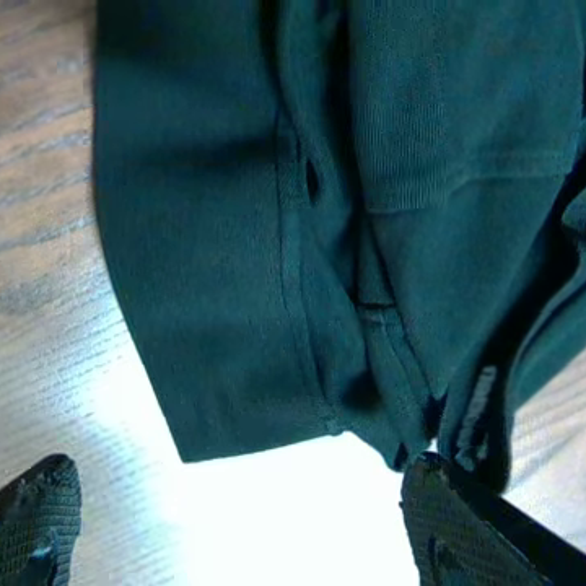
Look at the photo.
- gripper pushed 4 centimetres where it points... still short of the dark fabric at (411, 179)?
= yes
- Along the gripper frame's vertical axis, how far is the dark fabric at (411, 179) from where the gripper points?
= 3.3 centimetres up
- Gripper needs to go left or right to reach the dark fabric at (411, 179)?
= right
